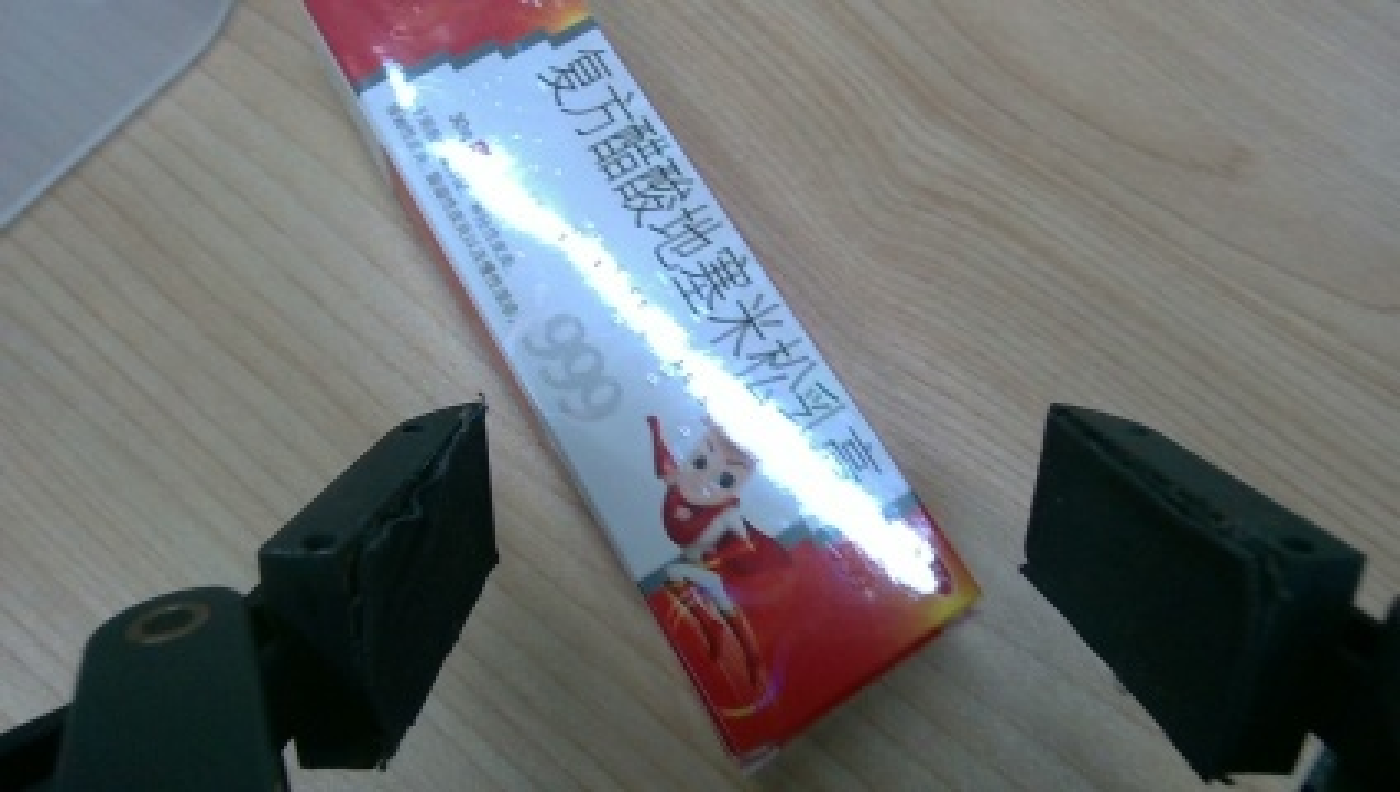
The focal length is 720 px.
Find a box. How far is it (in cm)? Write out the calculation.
Position in the image: (794, 569)
Edge pixels: (524, 386), (751, 252)
Size in pixels = sqrt((751 - 524)**2 + (386 - 252)**2) = 264 px
True size ~ 3.9 cm
Distance from the camera = focal length * true size / size in pixels = 720 * 3.9 / 264 = 10.6 cm
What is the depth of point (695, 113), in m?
0.141
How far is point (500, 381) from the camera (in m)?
0.127
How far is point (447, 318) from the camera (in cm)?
13.0
